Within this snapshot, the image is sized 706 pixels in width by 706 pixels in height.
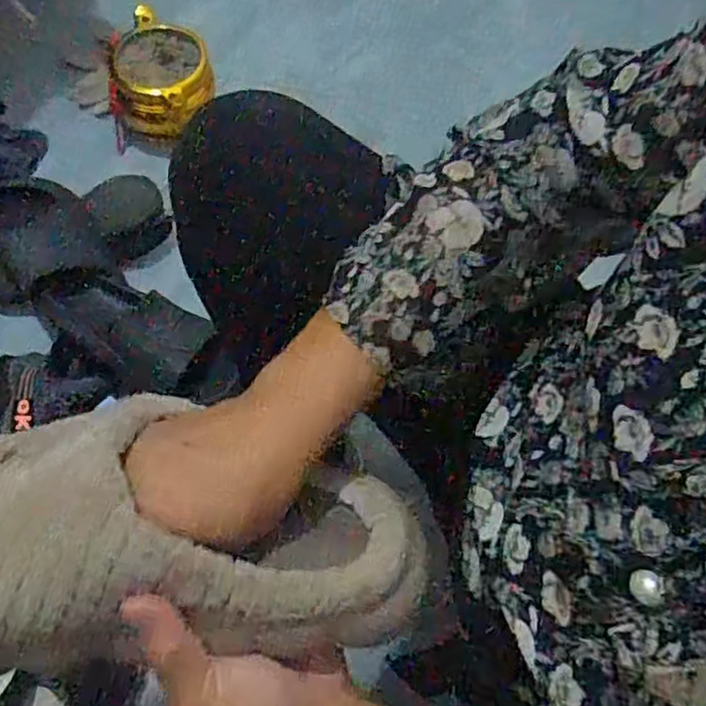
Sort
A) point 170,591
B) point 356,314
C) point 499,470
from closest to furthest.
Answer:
1. point 170,591
2. point 356,314
3. point 499,470

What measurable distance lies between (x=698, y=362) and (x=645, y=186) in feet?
0.308

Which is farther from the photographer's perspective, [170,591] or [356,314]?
[356,314]

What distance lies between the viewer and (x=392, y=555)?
0.334 m

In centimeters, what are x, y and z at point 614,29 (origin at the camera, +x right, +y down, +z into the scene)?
(44.1, -56.3, 113.5)

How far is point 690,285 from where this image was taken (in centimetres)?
26.1

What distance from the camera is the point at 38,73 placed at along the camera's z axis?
0.849 meters

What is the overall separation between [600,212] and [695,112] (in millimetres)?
66

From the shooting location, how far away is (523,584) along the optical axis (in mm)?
337

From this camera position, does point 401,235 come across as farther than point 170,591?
Yes

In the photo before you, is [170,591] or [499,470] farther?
[499,470]

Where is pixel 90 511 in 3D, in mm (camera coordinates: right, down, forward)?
(-106, 60, 268)

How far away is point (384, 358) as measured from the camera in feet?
1.078

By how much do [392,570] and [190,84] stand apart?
2.227 ft

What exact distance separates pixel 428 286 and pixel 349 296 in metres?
0.040

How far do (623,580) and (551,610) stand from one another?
0.221ft

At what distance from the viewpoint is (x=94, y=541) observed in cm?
26.8

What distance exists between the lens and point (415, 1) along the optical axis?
107.8 centimetres

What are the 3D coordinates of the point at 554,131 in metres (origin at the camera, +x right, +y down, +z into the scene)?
(0.097, -0.112, 0.332)

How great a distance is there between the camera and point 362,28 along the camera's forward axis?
1.050m

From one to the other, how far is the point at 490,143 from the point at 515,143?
12 mm

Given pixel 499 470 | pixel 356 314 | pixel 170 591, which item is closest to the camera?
pixel 170 591

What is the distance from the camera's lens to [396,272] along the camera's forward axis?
338 mm
